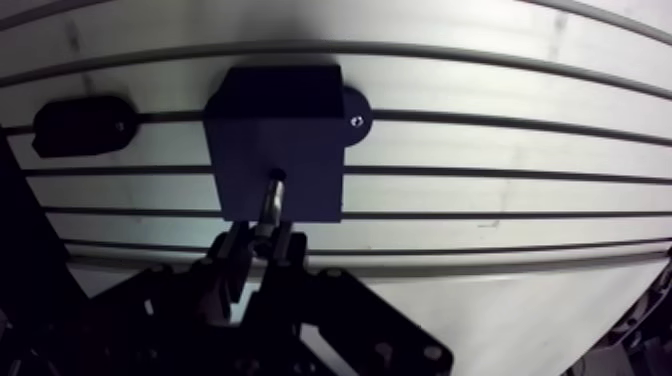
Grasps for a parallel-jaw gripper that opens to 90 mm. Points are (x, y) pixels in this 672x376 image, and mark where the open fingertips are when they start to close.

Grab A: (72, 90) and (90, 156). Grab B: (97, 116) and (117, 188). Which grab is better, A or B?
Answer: A

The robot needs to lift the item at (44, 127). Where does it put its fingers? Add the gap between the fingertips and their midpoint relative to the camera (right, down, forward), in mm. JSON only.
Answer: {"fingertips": [[65, 86], [94, 160]], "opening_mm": 72, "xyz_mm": [-203, -59, 256]}

